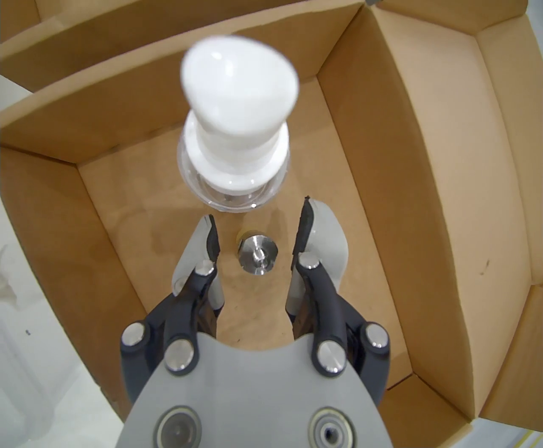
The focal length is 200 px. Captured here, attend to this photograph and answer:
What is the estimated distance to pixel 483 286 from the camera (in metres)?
0.136

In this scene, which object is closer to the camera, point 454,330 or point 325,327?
point 325,327

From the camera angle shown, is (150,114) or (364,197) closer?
(150,114)

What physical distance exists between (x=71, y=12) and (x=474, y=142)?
0.268 meters

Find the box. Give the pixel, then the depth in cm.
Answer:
(424,169), 11.4 cm

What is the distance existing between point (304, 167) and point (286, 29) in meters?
0.090

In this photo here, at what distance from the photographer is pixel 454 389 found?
0.151 metres

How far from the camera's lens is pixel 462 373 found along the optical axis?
13.9 centimetres

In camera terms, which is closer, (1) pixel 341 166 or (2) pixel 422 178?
(2) pixel 422 178

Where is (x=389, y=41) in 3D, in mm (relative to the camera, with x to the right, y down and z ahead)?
(69, -97, 104)

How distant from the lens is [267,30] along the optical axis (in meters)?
0.100

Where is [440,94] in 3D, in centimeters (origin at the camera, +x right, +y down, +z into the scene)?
(11.7, -8.0, 12.4)

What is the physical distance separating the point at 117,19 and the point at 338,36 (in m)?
0.128

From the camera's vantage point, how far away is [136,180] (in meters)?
0.151

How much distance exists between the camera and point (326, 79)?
0.153m

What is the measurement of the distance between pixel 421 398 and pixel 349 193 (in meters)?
0.208

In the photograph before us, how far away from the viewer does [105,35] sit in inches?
3.90

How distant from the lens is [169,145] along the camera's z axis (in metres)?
0.152
